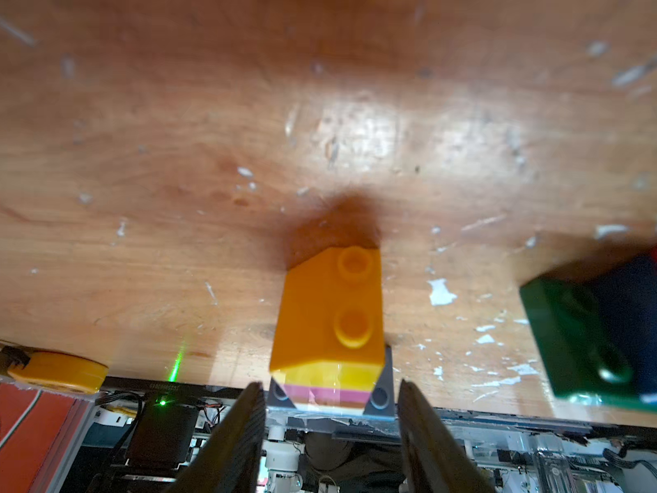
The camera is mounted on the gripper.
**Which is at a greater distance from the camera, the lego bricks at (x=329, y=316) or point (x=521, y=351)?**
point (x=521, y=351)

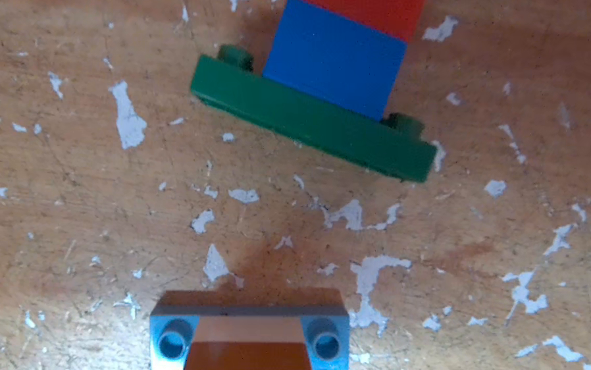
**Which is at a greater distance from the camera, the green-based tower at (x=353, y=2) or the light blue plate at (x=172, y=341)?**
the light blue plate

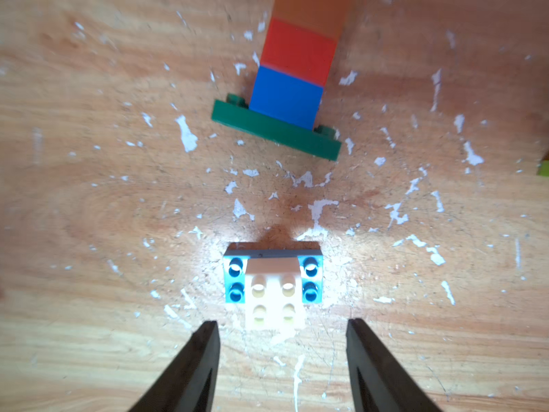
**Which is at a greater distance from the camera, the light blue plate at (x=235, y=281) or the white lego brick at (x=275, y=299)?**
the light blue plate

